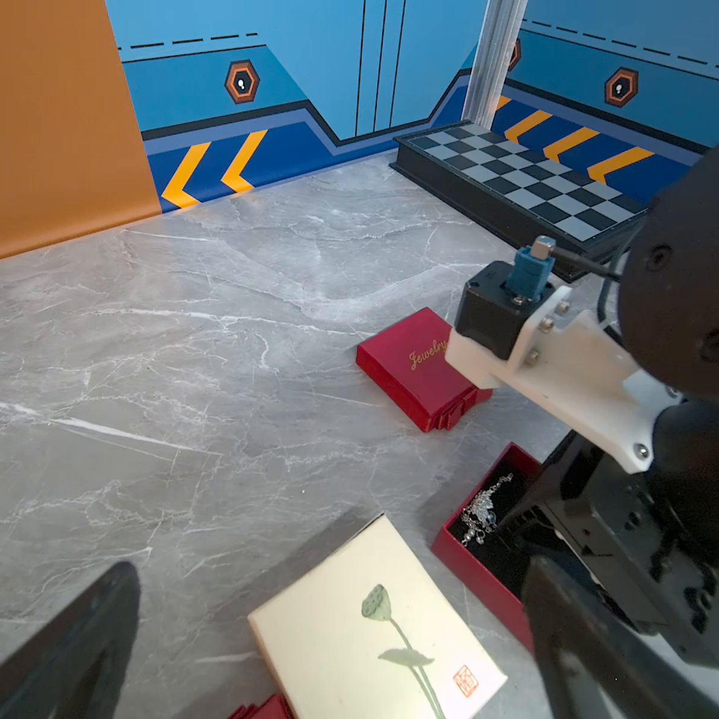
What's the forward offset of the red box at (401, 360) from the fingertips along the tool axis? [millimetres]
230
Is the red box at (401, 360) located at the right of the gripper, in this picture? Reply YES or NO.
YES
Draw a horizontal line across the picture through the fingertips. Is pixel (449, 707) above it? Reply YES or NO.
NO
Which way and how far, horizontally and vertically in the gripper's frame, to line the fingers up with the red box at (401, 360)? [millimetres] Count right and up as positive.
[54, -68]
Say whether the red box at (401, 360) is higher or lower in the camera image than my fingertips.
higher
